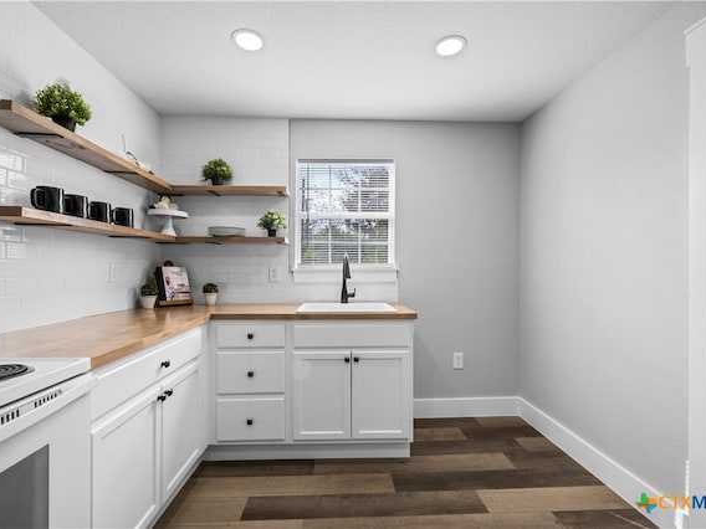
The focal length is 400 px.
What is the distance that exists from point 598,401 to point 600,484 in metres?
0.44

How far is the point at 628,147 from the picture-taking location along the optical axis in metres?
2.13

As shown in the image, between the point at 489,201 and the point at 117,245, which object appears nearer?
the point at 117,245

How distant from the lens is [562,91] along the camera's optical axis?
8.95ft

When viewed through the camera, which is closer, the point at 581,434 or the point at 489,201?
the point at 581,434

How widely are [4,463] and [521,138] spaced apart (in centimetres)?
354

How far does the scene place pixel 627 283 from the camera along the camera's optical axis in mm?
2138

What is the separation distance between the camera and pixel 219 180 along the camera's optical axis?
118 inches

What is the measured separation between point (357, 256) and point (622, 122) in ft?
6.22

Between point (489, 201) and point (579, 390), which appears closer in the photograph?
point (579, 390)

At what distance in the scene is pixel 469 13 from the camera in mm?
1877

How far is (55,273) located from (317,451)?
1769mm

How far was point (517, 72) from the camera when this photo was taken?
97.2 inches

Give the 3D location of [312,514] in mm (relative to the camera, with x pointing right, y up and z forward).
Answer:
(-198, -1216, 1964)

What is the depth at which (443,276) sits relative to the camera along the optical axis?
327 cm

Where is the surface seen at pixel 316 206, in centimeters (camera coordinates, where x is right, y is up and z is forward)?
(-30, 47, 325)

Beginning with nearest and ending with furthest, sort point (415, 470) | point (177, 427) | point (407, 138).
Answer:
point (177, 427)
point (415, 470)
point (407, 138)

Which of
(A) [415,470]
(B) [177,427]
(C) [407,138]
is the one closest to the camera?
(B) [177,427]

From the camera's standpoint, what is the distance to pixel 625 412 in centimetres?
214

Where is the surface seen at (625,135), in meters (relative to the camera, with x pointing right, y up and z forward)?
(1.43, 0.67, 2.15)

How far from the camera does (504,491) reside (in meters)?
2.20

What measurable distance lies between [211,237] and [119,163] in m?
0.83

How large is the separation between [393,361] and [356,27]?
1.86 m
